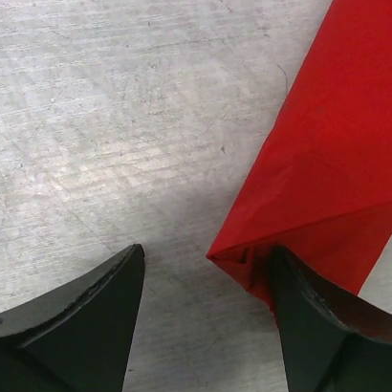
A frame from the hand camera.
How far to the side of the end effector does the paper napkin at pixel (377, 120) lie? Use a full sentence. I need to move sideways to line up with the paper napkin at pixel (377, 120), and the move is 5.5 cm right.
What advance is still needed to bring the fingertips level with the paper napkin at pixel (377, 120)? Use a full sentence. Along the tool axis, the paper napkin at pixel (377, 120) sits beyond the tool tip by 1.8 cm.
